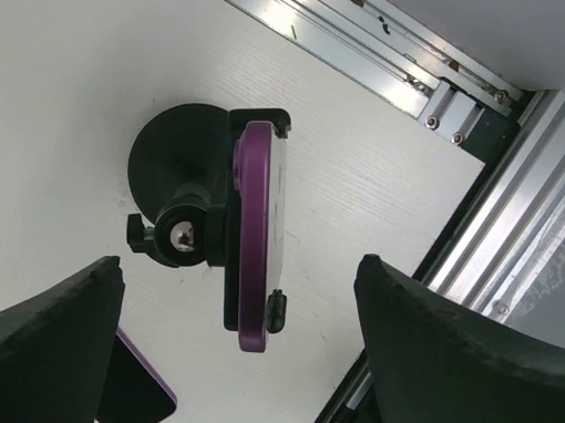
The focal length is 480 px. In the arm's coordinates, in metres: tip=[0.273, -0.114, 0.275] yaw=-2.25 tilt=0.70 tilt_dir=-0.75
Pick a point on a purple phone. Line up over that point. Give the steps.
Purple phone: at (257, 237)
Spot straight below the gripper: (238, 263)
Offset right in the image: about 0.006 m
Offset up in the image: about 0.010 m
Image right, in the arm's axes = (cos(yaw), sin(yaw)) = (cos(-2.25), sin(-2.25)) = (-0.628, -0.778)
Image up, in the arm's axes = (-sin(yaw), cos(yaw)) = (0.778, -0.628)
Move = offset right * image right + offset up * image up = 0.006 * (-0.628, -0.778) + 0.010 * (0.778, -0.628) = (0.004, -0.011) m
New position = tip + move = (0.273, -0.114) + (0.004, -0.011) = (0.277, -0.125) m
Distance to move = sqrt(0.004^2 + (-0.011)^2) = 0.012 m
Lined up to begin with (within 0.02 m)? 0.012 < 0.02, so yes
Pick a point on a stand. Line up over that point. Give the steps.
Stand: at (175, 164)
Spot straight below the gripper: (238, 263)
Offset right in the image: about -0.039 m
Offset up in the image: about 0.008 m
Image right, in the arm's axes = (cos(yaw), sin(yaw)) = (cos(-2.25), sin(-2.25)) = (-0.628, -0.778)
Image up, in the arm's axes = (-sin(yaw), cos(yaw)) = (0.778, -0.628)
Move = offset right * image right + offset up * image up = -0.039 * (-0.628, -0.778) + 0.008 * (0.778, -0.628) = (0.031, 0.025) m
New position = tip + move = (0.273, -0.114) + (0.031, 0.025) = (0.304, -0.089) m
Distance to move = sqrt(0.031^2 + 0.025^2) = 0.040 m
Lined up to begin with (within 0.02 m)? 0.040 >= 0.02, so no
